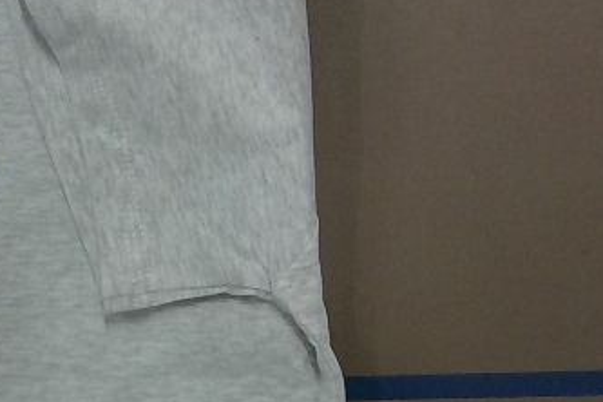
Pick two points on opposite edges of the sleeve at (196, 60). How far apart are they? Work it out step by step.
Physical size ≈ 11.7 cm
Edge pixels: (27, 75), (307, 51)
Apparent size = sqrt((307 - 27)^2 + (75 - 51)^2) = 281 px
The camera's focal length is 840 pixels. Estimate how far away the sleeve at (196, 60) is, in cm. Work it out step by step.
Depth = focal length * physical size / apparent size = 840 * 11.7 / 281 = 35.0 cm
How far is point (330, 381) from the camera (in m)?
0.328
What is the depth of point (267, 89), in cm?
32.9
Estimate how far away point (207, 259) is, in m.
0.335
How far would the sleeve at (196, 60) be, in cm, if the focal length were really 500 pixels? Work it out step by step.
Depth = focal length * physical size / apparent size = 500 * 11.7 / 281 = 20.8 cm
